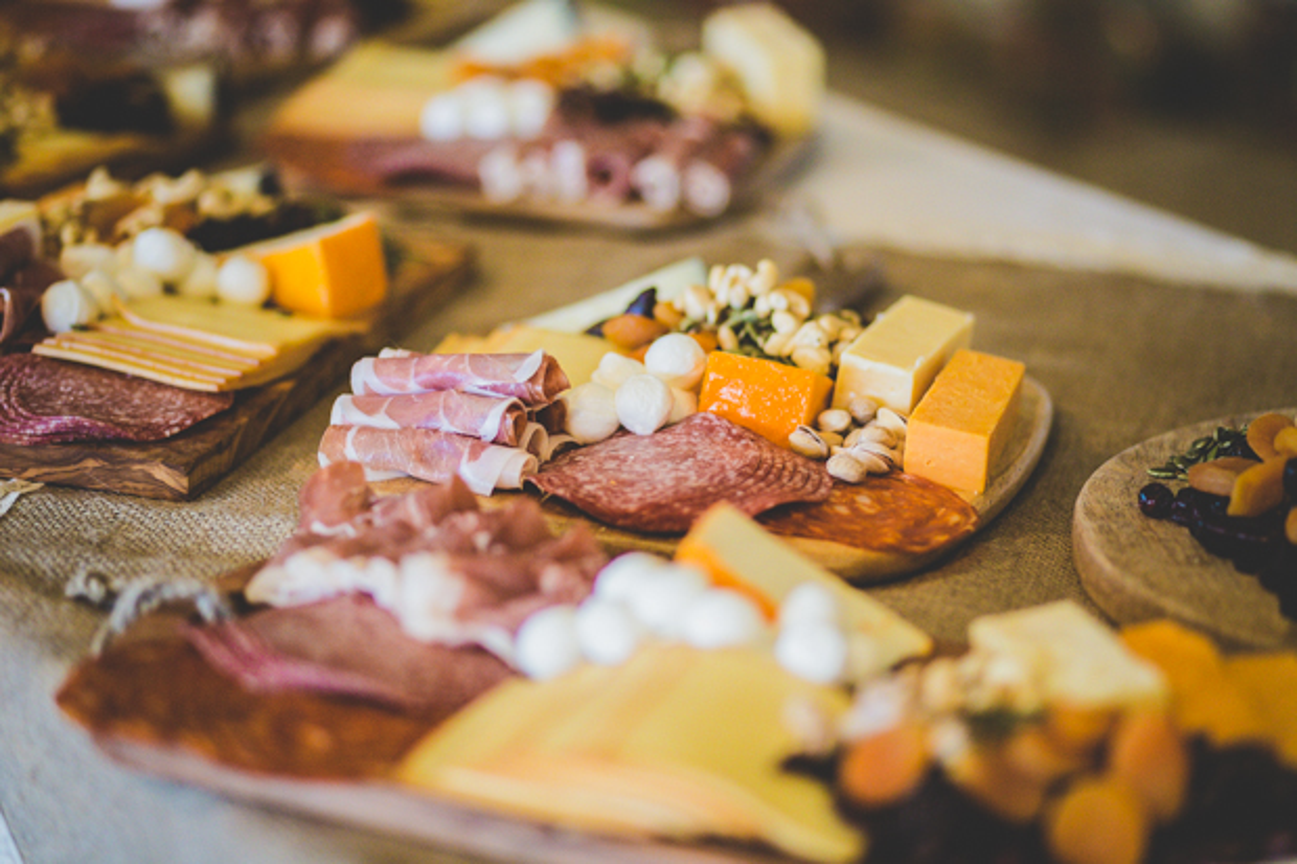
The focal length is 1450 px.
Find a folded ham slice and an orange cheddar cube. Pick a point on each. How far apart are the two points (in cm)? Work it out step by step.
Folded ham slice: at (463, 375), depth ≈ 63.9 cm
Orange cheddar cube: at (965, 421), depth ≈ 61.5 cm
Gap across the image ≈ 21.7 cm
Depth gap = 63.9 - 61.5 = 2.4 cm
Distance = √(gap across the image² + depth gap²) = √(21.7² + 2.4²) = 21.8 cm
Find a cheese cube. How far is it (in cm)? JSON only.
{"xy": [787, 572], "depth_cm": 51.8}
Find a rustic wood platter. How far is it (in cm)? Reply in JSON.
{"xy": [839, 553], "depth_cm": 58.1}
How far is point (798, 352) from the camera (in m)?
0.665
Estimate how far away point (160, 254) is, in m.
0.737
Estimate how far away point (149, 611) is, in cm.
54.7
